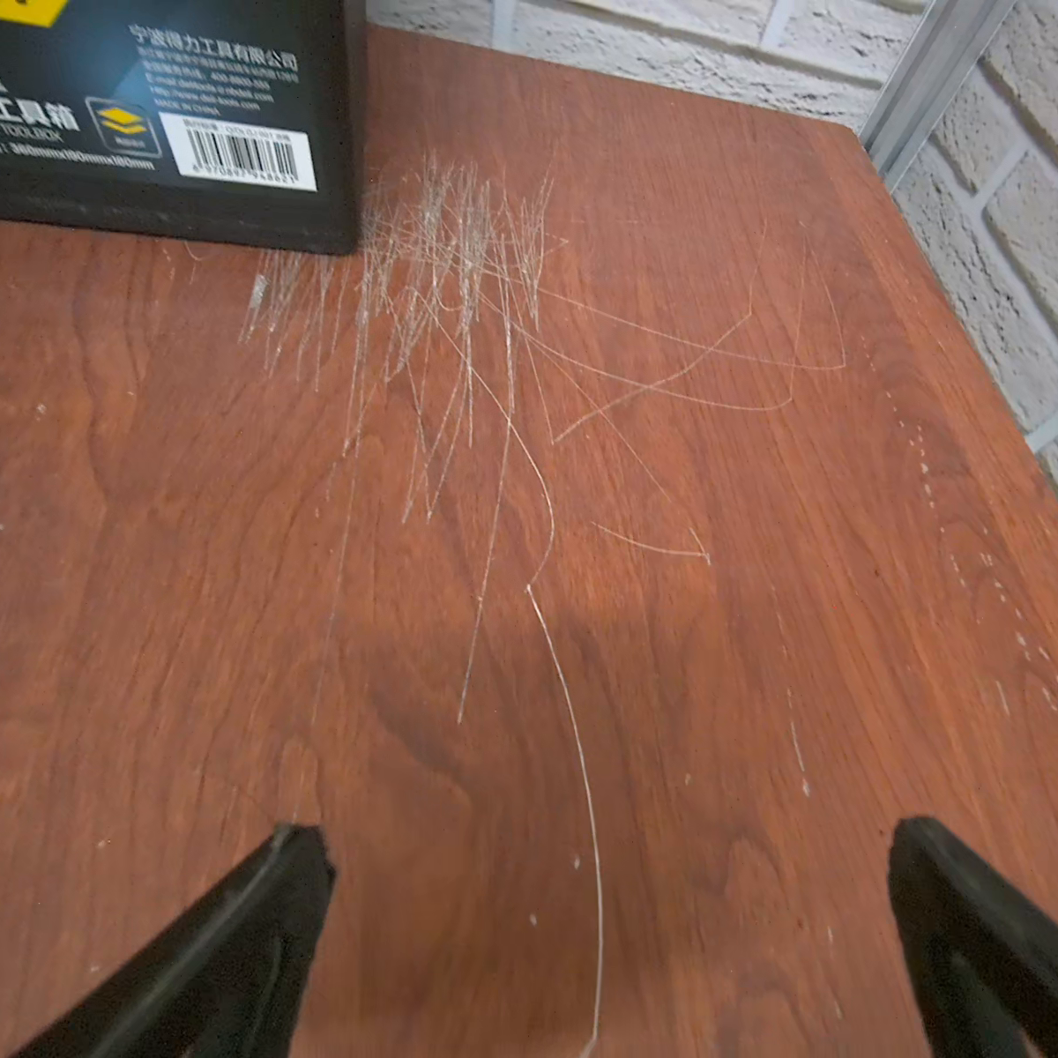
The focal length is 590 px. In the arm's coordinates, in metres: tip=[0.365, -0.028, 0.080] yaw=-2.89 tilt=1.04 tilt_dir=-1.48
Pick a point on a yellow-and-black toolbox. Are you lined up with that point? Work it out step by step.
Yellow-and-black toolbox: at (67, 111)
Spot straight below the gripper: (545, 884)
Gap right in the picture ≈ -0.171 m
Gap up in the picture ≈ 0.189 m
Picture right, in the arm's axes = (cos(yaw), sin(yaw)) = (cos(-2.89), sin(-2.89)) = (-0.969, -0.249)
Picture up, in the arm's axes = (-sin(yaw), cos(yaw)) = (0.249, -0.969)
Move = gap right * picture right + gap up * picture up = -0.171 * (-0.969, -0.249) + 0.189 * (0.249, -0.969) = (0.213, -0.141) m
Target = tip + move = (0.365, -0.028) + (0.213, -0.141) = (0.578, -0.169) m
Distance to move = sqrt(0.213^2 + (-0.141)^2) = 0.255 m
Lined up (within 0.02 m)? 0.255 >= 0.02, so no
